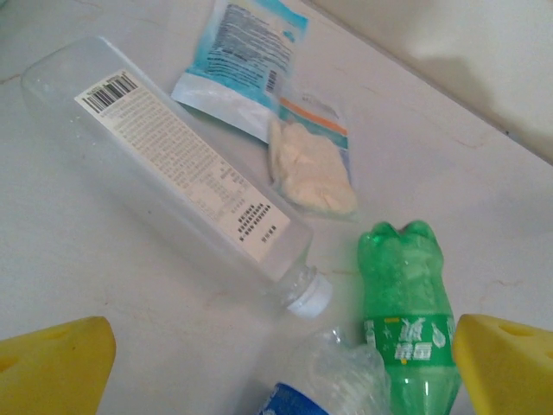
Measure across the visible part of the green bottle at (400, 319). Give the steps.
Actual size ≈ 5.7 cm
Edge pixels: (364, 324), (452, 314)
Apparent size = √((452 − 364)² + (324 − 314)²) = 89 px
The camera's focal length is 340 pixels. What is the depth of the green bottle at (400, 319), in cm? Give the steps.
Distance from the camera = focal length × actual size ÷ apparent size = 340 × 5.7 ÷ 89 = 21.8 cm
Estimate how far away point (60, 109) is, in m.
0.169
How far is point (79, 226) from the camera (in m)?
0.199
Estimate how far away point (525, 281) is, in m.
0.372
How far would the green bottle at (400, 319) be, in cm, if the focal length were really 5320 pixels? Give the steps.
Distance from the camera = focal length × actual size ÷ apparent size = 5320 × 5.7 ÷ 89 = 340.7 cm
